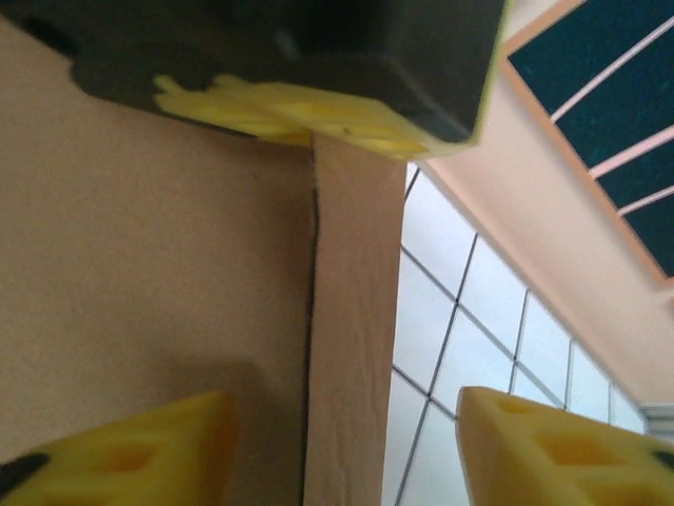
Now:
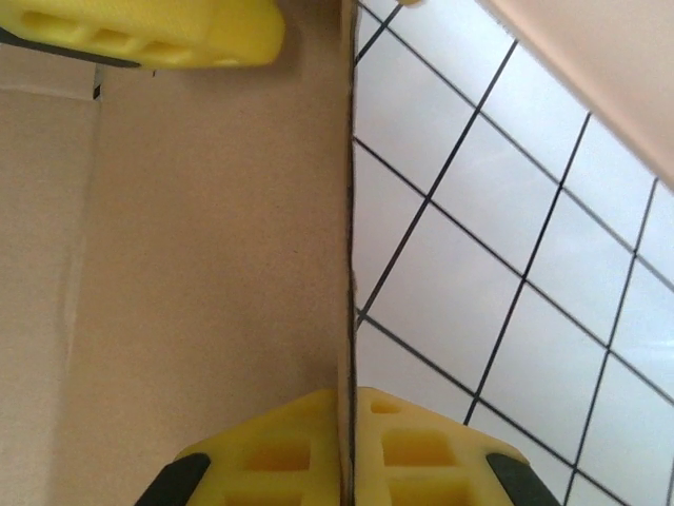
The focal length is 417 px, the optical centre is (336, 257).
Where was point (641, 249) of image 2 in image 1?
[519, 355]
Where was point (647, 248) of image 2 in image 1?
[523, 354]
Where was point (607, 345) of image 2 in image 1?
hidden
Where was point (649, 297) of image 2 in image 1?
hidden
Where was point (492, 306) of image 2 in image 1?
[402, 429]
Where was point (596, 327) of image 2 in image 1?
hidden
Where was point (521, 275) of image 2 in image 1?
[427, 394]
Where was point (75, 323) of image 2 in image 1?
out of view
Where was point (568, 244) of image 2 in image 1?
[463, 357]
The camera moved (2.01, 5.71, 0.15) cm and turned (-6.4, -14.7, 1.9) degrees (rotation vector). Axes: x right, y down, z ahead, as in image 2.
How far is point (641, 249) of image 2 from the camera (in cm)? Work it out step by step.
In image 1: (519, 355)
Lens distortion: small
Corrected for the turn = (519, 355) rotated by (6.4, 14.7, -1.9) degrees = (664, 310)
Parallax in y = 310 - 249 = 61 px
Pixels from centre = 310 - 257 = 53 px
Depth = (focal length * move down - pixels from centre * move ahead) / parallax = (417 * 5.71 - 53 * 0.15) / 61 = (2381.07 - 7.95) / 61 = 2373.12 / 61 = 38.9 cm
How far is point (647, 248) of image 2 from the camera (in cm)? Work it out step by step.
In image 1: (523, 354)
Lens distortion: small
Corrected for the turn = (523, 354) rotated by (6.4, 14.7, -1.9) degrees = (669, 309)
Parallax in y = 309 - 248 = 61 px
Pixels from centre = 309 - 257 = 52 px
Depth = (focal length * move down - pixels from centre * move ahead) / parallax = (417 * 5.71 - 52 * 0.15) / 61 = (2381.07 - 7.8) / 61 = 2373.27 / 61 = 38.9 cm
